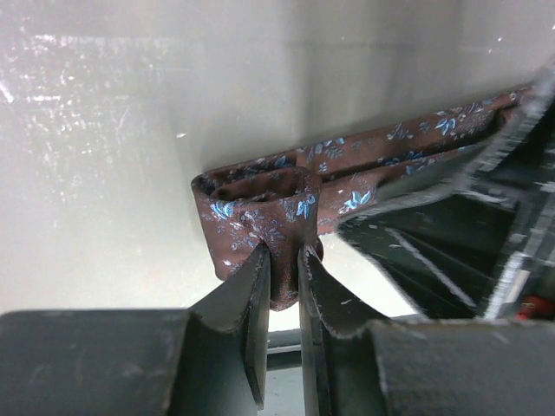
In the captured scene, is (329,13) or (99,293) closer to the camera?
(329,13)

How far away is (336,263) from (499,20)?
158mm

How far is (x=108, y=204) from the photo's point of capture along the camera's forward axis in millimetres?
176

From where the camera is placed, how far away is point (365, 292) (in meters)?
0.24

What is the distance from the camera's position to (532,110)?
0.267 ft

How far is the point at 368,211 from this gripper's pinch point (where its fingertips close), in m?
0.04

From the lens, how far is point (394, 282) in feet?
0.48

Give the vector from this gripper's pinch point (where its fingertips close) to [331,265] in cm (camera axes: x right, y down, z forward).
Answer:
(3.1, 1.8, 7.2)

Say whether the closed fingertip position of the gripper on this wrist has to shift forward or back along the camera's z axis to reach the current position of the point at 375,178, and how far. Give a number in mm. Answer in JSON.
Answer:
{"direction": "forward", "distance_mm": 34}

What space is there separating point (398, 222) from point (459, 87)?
92 millimetres

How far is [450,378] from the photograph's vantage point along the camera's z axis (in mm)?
30

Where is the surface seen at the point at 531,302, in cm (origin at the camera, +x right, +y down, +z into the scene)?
(8.3, 3.1, 11.2)

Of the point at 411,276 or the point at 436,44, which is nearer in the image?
the point at 411,276

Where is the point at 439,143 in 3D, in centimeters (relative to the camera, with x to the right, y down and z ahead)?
(8.6, -3.6, 18.4)

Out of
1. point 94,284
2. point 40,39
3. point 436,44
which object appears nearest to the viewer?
point 40,39

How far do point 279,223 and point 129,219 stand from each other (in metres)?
0.10

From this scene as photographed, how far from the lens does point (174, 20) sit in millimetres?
143

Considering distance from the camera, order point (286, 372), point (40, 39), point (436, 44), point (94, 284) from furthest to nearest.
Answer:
1. point (286, 372)
2. point (94, 284)
3. point (436, 44)
4. point (40, 39)

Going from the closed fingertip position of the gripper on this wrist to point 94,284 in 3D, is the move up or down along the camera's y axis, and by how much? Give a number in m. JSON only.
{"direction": "down", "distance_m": 0.026}

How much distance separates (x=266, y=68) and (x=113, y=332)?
14.7 centimetres

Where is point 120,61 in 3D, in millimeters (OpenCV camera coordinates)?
(-70, -64, 146)

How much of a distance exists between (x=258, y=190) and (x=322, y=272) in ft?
0.21

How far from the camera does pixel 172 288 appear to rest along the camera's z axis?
0.21m

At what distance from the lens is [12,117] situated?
0.15m

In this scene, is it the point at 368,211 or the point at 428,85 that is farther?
the point at 428,85

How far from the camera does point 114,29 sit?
0.14 metres

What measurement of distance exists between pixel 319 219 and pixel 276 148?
0.05m
